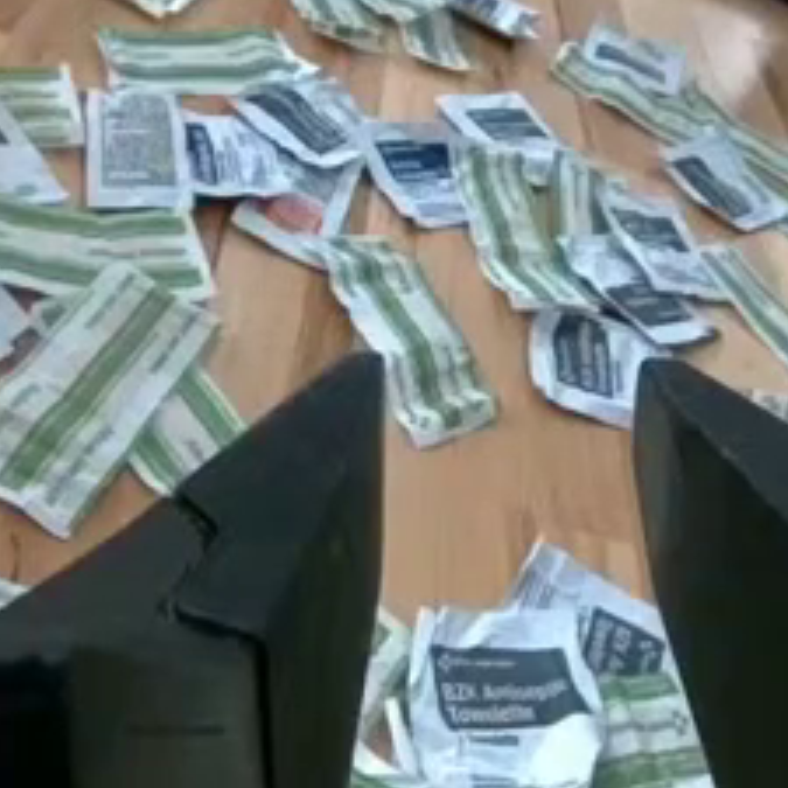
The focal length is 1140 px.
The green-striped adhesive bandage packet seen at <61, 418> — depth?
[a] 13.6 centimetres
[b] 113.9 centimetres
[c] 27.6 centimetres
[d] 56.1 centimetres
c
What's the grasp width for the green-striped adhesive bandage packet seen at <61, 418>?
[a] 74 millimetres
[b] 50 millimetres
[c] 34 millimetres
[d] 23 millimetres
c
